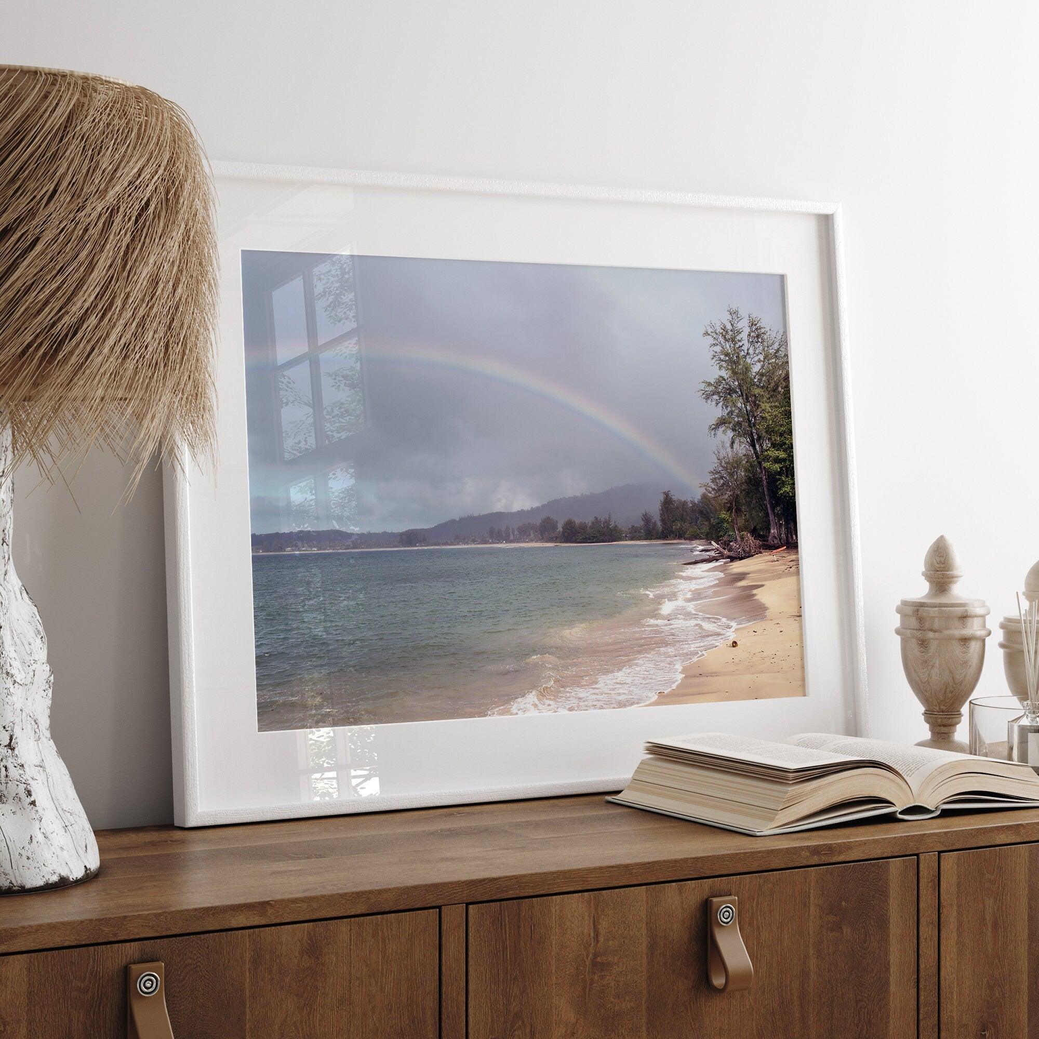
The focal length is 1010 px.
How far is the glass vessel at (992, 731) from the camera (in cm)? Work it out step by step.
Endpoints: (1000, 695), (1000, 759)
Physical size: about 8.4 cm
Size in pixels = 759 - 695 = 64 px
Distance from the camera = focal length * physical size / size in pixels = 1010 * 8.4 / 64 = 132.6 cm
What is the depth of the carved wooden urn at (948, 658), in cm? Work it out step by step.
Endpoints: (955, 552), (918, 744)
Physical size: about 27.6 cm
Size in pixels = sqrt((955 - 918)^2 + (744 - 552)^2) = 196 px
Distance from the camera = focal length * physical size / size in pixels = 1010 * 27.6 / 196 = 142.2 cm
